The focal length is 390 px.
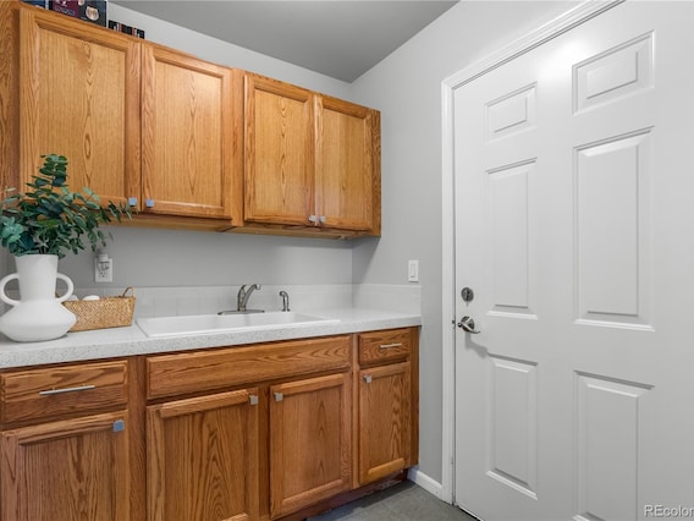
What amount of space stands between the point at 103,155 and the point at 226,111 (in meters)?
0.58

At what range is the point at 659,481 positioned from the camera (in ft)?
4.05

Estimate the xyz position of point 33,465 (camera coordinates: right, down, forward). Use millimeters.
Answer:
(-974, 635, 1161)

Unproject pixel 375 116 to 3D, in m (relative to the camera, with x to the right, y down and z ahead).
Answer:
(0.17, -0.88, 2.38)

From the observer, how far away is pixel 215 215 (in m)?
1.80

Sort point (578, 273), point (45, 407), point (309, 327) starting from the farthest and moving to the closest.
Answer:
point (309, 327), point (578, 273), point (45, 407)

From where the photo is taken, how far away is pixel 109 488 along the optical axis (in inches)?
49.8

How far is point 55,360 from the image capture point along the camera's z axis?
1185mm

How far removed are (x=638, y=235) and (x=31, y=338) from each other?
202 cm

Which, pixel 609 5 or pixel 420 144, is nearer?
pixel 609 5

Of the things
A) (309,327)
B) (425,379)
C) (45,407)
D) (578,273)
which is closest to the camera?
(45,407)

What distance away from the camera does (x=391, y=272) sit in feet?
7.56

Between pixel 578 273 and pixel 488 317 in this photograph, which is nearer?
pixel 578 273

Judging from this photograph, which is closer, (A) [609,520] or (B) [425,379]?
(A) [609,520]

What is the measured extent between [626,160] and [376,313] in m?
1.34

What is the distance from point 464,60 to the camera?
1876 mm

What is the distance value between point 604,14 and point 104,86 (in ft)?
6.20

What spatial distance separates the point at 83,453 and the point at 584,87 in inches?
83.9

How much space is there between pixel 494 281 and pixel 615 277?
0.47 metres

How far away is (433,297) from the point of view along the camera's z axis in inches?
79.8

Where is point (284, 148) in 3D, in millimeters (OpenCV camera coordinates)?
(-332, -586, 2012)

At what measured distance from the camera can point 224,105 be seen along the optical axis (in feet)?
5.99

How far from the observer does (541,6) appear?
5.10 feet
